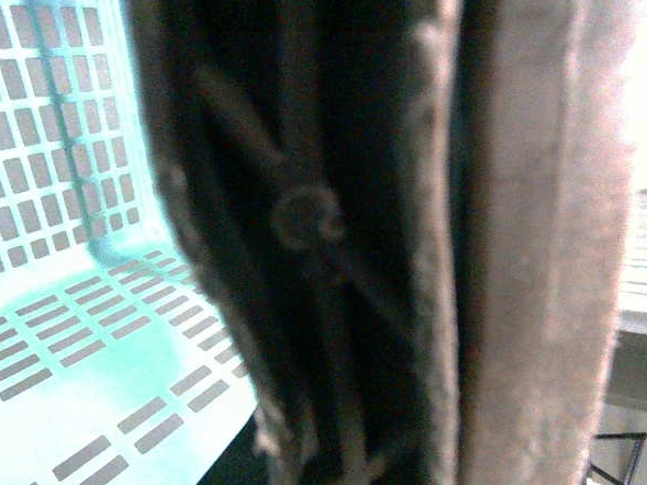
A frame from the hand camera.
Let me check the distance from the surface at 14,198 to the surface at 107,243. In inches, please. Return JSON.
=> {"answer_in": 2.6}
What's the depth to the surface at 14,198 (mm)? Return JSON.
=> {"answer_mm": 265}
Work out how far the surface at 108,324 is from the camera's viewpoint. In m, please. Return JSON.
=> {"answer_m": 0.259}
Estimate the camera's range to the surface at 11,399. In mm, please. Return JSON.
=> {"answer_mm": 212}
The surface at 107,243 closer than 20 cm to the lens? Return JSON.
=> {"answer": false}
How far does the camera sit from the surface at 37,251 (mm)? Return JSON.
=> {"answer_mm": 282}
